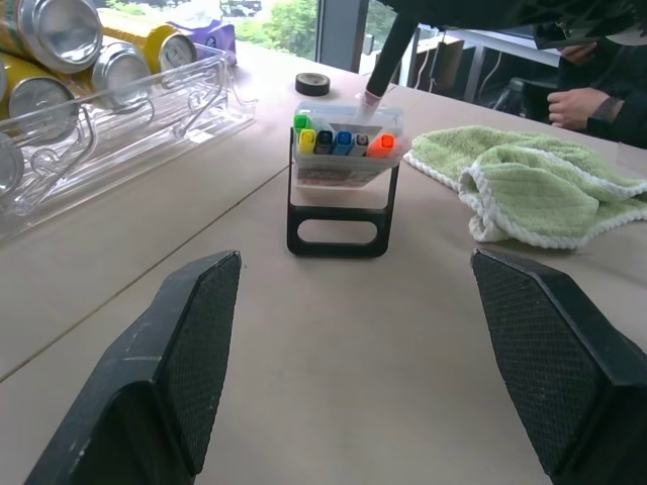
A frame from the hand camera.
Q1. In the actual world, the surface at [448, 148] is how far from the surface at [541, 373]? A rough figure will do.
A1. 394 mm

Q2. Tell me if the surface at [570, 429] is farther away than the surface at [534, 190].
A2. No

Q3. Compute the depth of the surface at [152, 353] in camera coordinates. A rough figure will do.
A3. 60 mm

